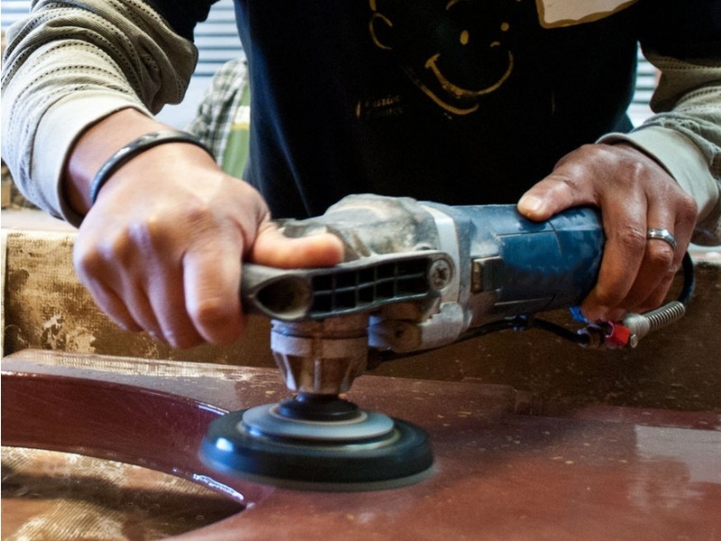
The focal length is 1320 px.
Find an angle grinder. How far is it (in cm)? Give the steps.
Location: (395, 317)
Edge pixels: (204, 458), (593, 209)
Size in pixels = sqrt((593 - 204)**2 + (458 - 209)**2) = 462 px
Actual size ~ 27.0 cm
Distance = focal length * actual size / size in pixels = 1320 * 27.0 / 462 = 77.1 cm
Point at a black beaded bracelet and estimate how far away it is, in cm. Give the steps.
Location: (136, 151)
Edge pixels: (90, 183), (187, 132)
Size in pixels = sqrt((187 - 90)**2 + (183 - 132)**2) = 110 px
Actual size ~ 6.0 cm
Distance = focal length * actual size / size in pixels = 1320 * 6.0 / 110 = 72.0 cm
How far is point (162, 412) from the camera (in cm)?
94.5
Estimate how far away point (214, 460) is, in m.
0.790
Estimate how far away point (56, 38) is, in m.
0.875
